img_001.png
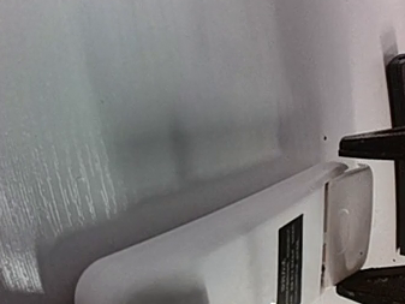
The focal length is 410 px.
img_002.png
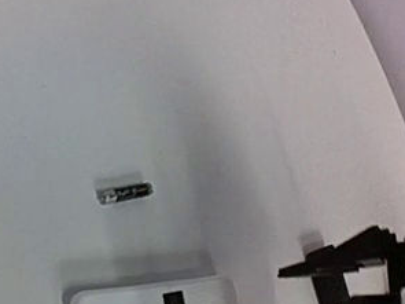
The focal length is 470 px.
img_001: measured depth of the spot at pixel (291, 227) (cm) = 13
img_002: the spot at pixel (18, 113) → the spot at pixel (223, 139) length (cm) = 19
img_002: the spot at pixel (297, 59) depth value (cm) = 58
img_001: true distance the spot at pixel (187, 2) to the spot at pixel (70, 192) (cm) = 7
